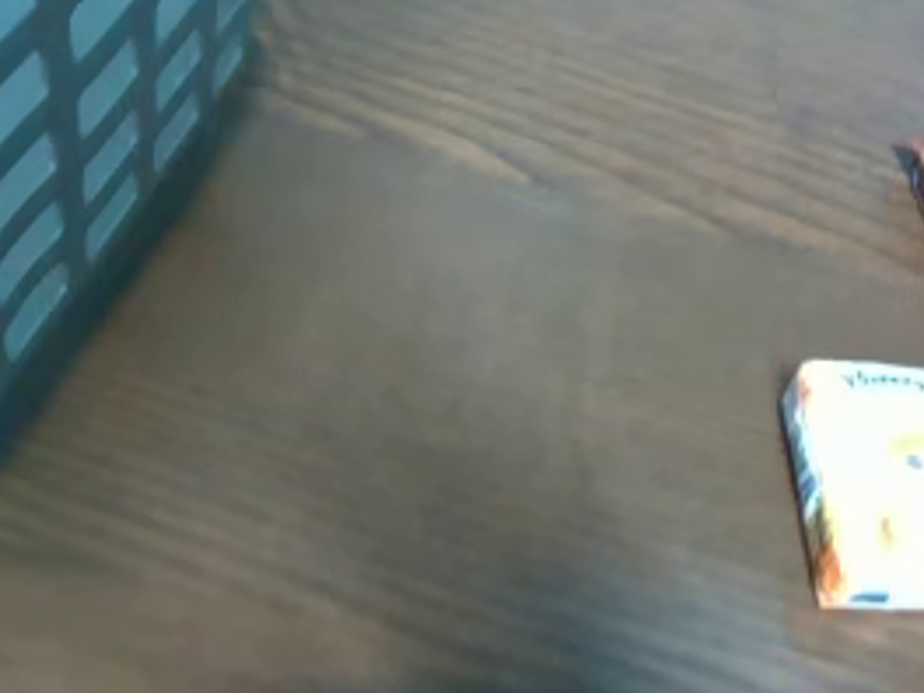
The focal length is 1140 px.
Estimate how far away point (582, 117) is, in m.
0.418
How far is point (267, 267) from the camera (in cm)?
35.6
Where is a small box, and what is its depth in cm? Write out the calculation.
Position in the image: (890, 474)
Opposite edges: (875, 364), (919, 605)
Apparent size = sqrt((919 - 875)^2 + (605 - 364)^2) = 245 px
True size ≈ 7.4 cm
Distance from the camera = focal length * true size / apparent size = 1140 * 7.4 / 245 = 34.4 cm
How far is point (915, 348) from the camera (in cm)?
38.9
